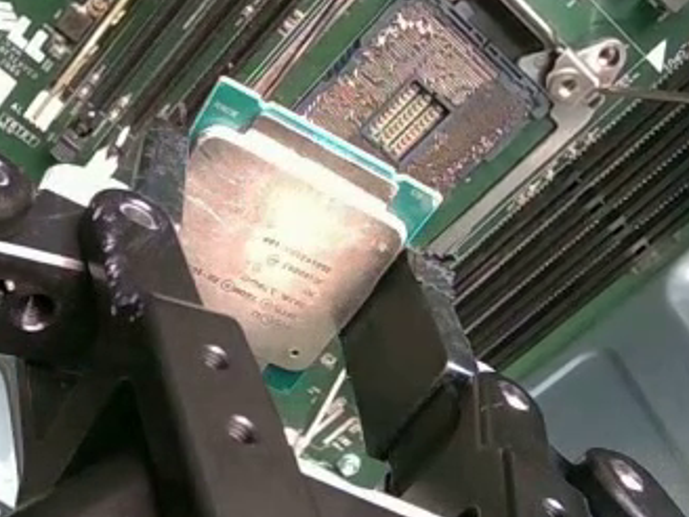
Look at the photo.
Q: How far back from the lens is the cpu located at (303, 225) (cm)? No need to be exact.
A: It's 14 cm away.
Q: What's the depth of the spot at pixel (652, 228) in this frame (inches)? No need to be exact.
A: About 10 in.
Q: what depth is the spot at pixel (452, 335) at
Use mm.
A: It's roughly 134 mm from the lens.
